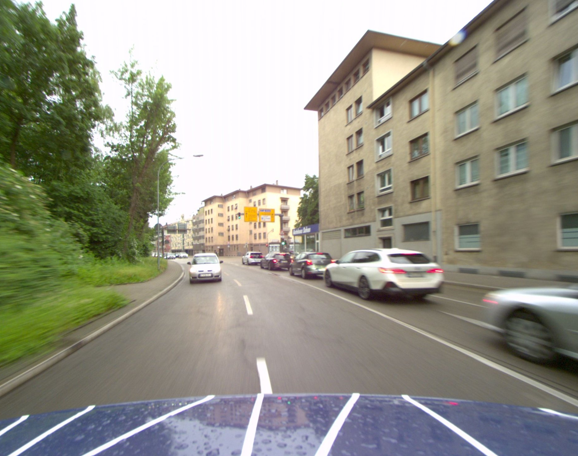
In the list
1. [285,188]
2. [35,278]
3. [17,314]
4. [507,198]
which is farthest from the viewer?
[285,188]

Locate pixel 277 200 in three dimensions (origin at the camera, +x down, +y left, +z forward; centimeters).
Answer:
(-691, 328, 7257)

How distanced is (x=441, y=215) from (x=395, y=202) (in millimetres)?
4091

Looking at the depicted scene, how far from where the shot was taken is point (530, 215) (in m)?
13.5

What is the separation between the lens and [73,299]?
630 cm

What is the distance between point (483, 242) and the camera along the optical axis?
608 inches

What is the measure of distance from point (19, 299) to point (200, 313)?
3924 millimetres

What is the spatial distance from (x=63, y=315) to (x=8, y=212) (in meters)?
7.27

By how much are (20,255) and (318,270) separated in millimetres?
11400

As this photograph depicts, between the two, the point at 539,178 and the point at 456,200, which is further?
the point at 456,200

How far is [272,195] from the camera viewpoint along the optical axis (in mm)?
71606

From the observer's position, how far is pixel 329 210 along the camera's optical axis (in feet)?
102

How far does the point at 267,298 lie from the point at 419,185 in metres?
15.5

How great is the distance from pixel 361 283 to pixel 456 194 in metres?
11.8

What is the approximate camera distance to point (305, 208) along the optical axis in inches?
1877

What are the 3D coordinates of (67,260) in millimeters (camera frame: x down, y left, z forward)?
(1326, 9231, 10764)

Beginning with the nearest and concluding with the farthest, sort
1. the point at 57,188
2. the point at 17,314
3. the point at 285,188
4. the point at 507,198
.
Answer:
the point at 17,314, the point at 507,198, the point at 57,188, the point at 285,188

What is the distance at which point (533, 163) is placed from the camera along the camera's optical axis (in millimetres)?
13537

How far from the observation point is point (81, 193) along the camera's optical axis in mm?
18017

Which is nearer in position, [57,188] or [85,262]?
[85,262]

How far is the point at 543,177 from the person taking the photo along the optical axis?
13183 mm

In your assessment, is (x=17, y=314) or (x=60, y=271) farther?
(x=60, y=271)

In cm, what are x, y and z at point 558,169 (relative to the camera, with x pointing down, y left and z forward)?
(-224, -1061, 1265)
